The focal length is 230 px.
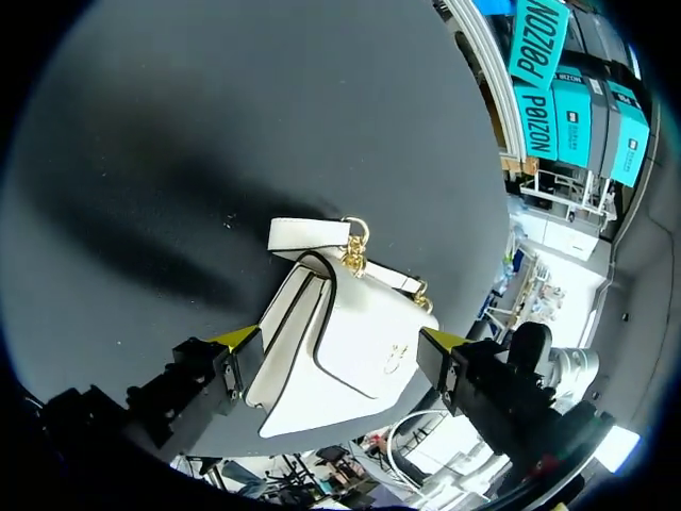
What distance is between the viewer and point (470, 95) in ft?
0.817

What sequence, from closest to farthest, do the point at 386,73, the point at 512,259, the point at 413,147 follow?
the point at 386,73 < the point at 413,147 < the point at 512,259

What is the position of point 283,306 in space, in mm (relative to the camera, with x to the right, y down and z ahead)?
(-38, 36, 147)

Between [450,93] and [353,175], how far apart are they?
209 millimetres

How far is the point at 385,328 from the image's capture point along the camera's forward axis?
16.9 cm

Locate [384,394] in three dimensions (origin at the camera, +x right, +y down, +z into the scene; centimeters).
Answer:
(4.8, 15.2, 20.7)

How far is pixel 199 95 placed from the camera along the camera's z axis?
0.089 meters

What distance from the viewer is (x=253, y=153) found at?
0.403 feet

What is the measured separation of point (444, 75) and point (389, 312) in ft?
0.979

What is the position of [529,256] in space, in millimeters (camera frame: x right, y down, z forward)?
(3669, 44, 3224)

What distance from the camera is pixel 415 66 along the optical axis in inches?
6.76

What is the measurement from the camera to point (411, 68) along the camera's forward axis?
170mm

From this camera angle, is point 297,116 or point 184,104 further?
point 297,116

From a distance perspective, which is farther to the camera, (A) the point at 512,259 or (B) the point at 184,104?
(A) the point at 512,259

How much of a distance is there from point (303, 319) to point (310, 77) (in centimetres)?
16.6

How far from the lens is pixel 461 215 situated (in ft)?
1.004

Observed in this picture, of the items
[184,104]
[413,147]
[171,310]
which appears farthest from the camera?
[413,147]

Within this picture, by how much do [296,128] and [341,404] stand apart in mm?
217

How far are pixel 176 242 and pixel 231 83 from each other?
0.340 feet

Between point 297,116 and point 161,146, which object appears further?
point 297,116

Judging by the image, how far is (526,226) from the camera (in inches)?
112.60

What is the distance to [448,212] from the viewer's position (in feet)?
0.909

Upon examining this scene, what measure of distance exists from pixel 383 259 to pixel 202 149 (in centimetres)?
18.4
